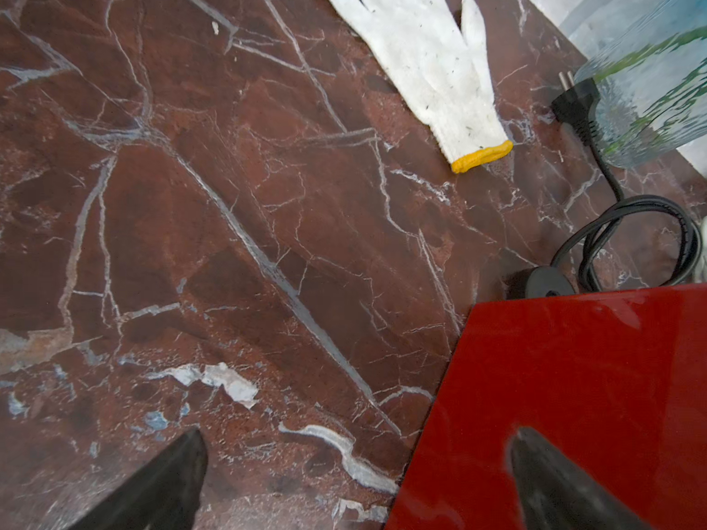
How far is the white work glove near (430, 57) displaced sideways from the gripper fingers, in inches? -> Right 2.4 in.
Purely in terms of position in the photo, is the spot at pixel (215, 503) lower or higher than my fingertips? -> Lower.
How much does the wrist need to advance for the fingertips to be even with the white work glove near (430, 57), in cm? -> 24.4 cm.
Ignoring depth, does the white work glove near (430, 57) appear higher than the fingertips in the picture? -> Yes.
